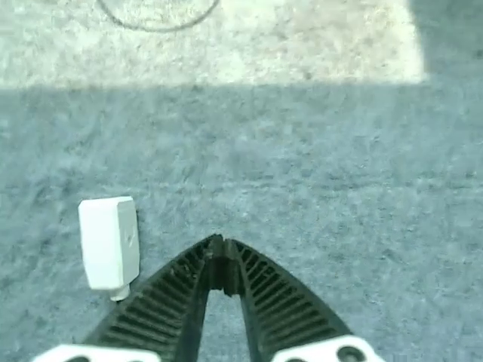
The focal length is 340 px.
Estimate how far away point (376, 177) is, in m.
0.211
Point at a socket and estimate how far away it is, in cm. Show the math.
Location: (110, 241)
Edge pixels: (106, 198), (115, 300)
Apparent size = sqrt((115 - 106)^2 + (300 - 198)^2) = 102 px
True size ≈ 5.8 cm
Depth = focal length * true size / apparent size = 340 * 5.8 / 102 = 19.3 cm
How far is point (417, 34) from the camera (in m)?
0.227
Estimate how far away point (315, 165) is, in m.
0.212
